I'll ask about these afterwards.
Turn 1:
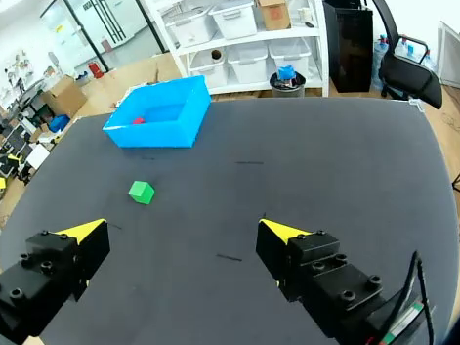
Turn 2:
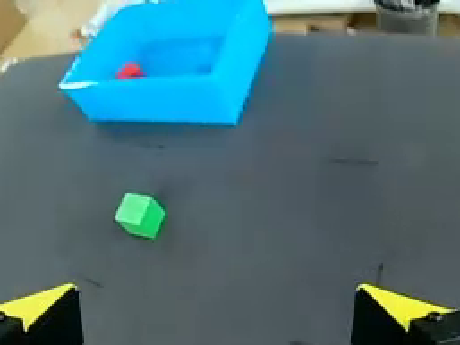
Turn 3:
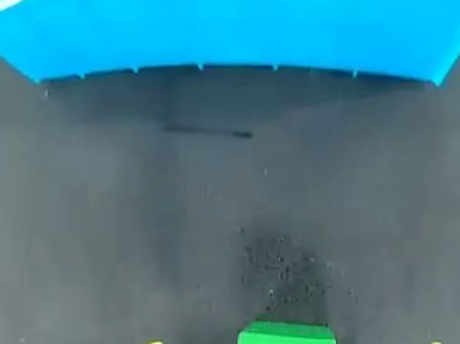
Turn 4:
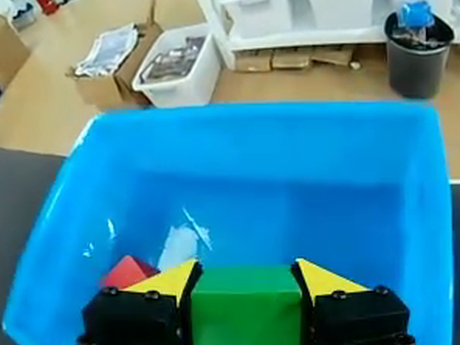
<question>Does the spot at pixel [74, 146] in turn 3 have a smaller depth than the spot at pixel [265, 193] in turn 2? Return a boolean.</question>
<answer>True</answer>
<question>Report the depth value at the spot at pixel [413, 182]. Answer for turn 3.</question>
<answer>0.12 m</answer>
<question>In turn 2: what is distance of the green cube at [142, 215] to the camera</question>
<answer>0.33 m</answer>
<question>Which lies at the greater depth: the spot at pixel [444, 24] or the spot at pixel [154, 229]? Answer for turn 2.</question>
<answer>The spot at pixel [444, 24]</answer>
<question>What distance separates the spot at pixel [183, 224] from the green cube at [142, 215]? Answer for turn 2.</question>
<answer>0.04 m</answer>
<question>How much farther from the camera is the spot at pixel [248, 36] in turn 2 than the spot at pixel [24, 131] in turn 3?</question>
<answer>0.21 m</answer>
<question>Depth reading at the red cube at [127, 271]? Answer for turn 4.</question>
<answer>0.19 m</answer>
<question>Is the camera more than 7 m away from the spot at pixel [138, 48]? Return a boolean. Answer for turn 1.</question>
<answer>False</answer>
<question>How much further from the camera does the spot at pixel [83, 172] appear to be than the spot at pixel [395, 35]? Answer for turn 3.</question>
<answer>0.04 m</answer>
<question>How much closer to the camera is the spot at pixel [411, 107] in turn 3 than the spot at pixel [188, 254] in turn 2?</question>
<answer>0.19 m</answer>
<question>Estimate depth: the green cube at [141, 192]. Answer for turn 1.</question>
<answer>0.33 m</answer>
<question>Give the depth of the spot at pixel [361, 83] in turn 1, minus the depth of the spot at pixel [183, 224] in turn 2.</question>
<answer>0.99 m</answer>
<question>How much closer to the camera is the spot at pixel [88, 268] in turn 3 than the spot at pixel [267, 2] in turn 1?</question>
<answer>0.79 m</answer>
